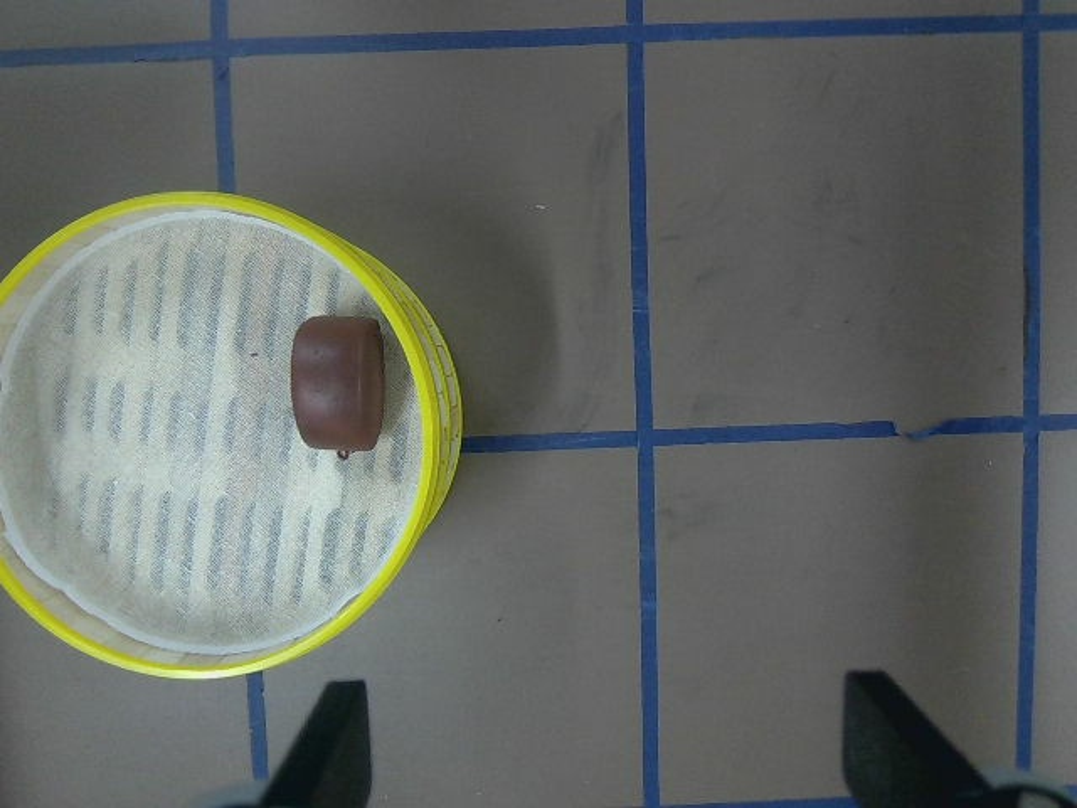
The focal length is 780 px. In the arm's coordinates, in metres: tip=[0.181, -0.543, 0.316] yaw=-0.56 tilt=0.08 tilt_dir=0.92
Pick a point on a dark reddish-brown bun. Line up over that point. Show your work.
Dark reddish-brown bun: pixel (340, 381)
Spot straight below the gripper: (560, 491)
Gap right in the image ≈ -0.100 m
Gap up in the image ≈ 0.068 m
Image right, in the arm's axes = (cos(yaw), sin(yaw)) = (cos(-0.56), sin(-0.56)) = (0.847, -0.531)
Image up, in the arm's axes = (-sin(yaw), cos(yaw)) = (0.531, 0.847)
Move = gap right × image right + gap up × image up = -0.100 × (0.847, -0.531) + 0.068 × (0.531, 0.847) = (-0.049, 0.111) m
New position = tip + move = (0.181, -0.543) + (-0.049, 0.111) = (0.132, -0.432) m
Length of the move = √((-0.049)² + 0.111²) = 0.121 m
Lined up already (within 0.02 m)? 0.121 ≥ 0.02, so no
